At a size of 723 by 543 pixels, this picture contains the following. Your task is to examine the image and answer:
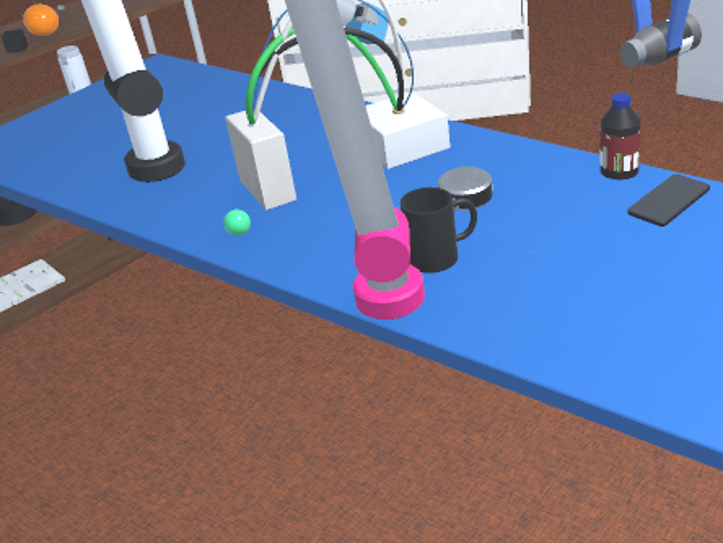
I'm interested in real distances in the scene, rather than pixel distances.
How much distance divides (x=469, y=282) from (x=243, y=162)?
465 mm

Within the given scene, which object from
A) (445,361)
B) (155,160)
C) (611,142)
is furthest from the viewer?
(155,160)

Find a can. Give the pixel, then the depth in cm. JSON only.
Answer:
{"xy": [468, 185], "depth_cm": 142.7}

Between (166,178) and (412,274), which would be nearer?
(412,274)

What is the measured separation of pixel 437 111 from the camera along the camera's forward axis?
1.584 metres

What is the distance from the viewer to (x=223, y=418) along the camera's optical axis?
7.123ft

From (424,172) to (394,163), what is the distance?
0.055 metres

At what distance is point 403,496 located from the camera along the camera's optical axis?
1.896 m

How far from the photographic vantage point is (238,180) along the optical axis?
160.8 centimetres

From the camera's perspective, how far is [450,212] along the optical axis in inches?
49.98

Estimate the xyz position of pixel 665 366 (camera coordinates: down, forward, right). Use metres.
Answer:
(0.114, 1.081, 0.364)

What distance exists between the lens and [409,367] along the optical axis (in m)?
2.221

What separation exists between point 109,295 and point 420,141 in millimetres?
1360

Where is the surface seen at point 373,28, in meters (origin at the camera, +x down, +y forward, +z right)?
(-0.444, 1.705, 0.023)

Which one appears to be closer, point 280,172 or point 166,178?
point 280,172

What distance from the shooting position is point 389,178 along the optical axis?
154.8 centimetres

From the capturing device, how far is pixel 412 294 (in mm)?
1219

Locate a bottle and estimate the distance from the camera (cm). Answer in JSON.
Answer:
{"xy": [655, 43], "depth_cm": 102.3}

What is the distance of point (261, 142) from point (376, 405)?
34.11 inches

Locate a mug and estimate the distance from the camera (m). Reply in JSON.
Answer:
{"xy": [433, 227], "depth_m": 1.264}
